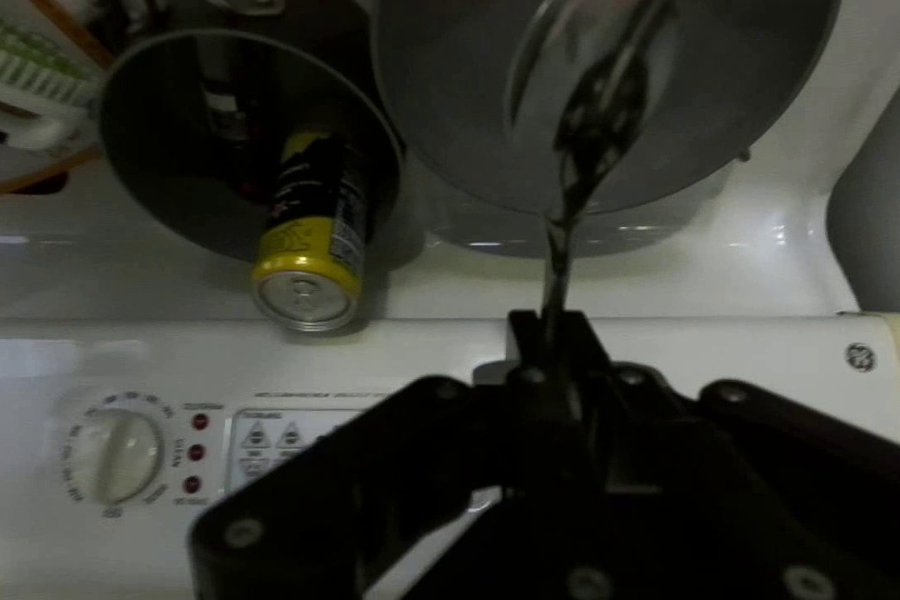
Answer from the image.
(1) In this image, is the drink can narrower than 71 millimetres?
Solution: Yes.
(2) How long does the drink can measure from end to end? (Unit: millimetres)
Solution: About 124 millimetres.
